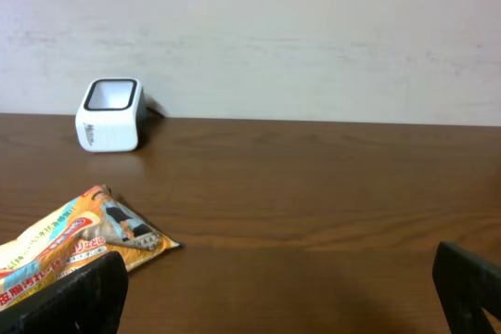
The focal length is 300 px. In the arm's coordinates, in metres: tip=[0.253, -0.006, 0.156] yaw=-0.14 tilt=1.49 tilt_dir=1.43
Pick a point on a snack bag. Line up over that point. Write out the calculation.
Snack bag: pixel (94, 226)
Going straight down, the gripper lands: below the picture
Gap right in the picture: about -0.166 m
Gap up in the picture: about 0.150 m
Picture right, in the arm's axes = (cos(yaw), sin(yaw)) = (cos(-0.14), sin(-0.14)) = (0.990, -0.140)
Picture up, in the arm's axes = (-sin(yaw), cos(yaw)) = (0.140, 0.990)
Move = gap right * picture right + gap up * picture up = -0.166 * (0.990, -0.140) + 0.150 * (0.140, 0.990) = (-0.143, 0.172) m
Goal = tip + move = (0.253, -0.006) + (-0.143, 0.172) = (0.110, 0.166) m
Length of the move = sqrt((-0.143)^2 + 0.172^2) = 0.224 m
Lined up already (within 0.02 m)? 0.224 >= 0.02, so no
